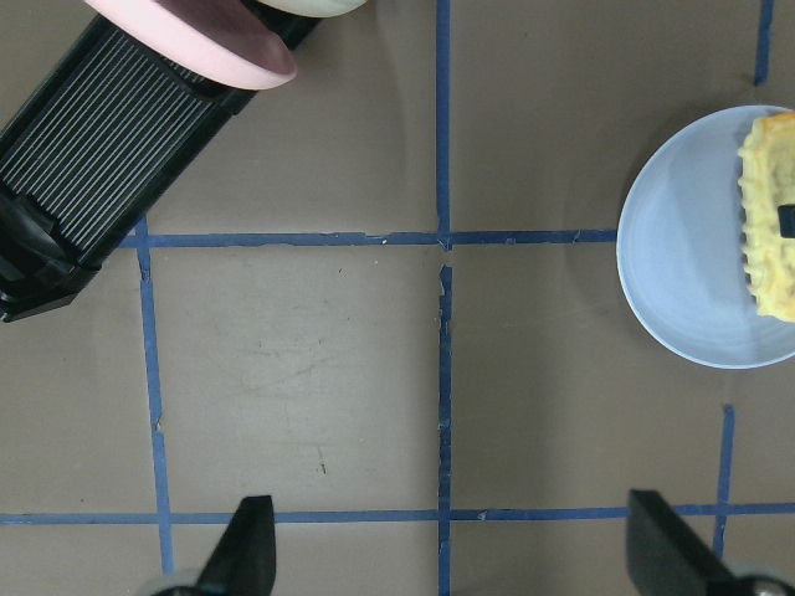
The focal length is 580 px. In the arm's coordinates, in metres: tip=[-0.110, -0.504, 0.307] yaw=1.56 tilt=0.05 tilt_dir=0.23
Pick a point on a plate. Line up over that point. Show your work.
Plate: pixel (680, 245)
Going straight down, the gripper lands at: (414, 310)
Offset right in the image: about 0.214 m
Offset up in the image: about 0.048 m
Image right, in the arm's axes = (cos(yaw), sin(yaw)) = (cos(1.56), sin(1.56)) = (0.011, 1.000)
Image up, in the arm's axes = (-sin(yaw), cos(yaw)) = (-1.000, 0.011)
Move = offset right * image right + offset up * image up = 0.214 * (0.011, 1.000) + 0.048 * (-1.000, 0.011) = (-0.046, 0.215) m
Target = tip + move = (-0.110, -0.504) + (-0.046, 0.215) = (-0.156, -0.289) m
Length of the move = sqrt((-0.046)^2 + 0.215^2) = 0.220 m
Already lined up (within 0.02 m)? 0.220 >= 0.02, so no
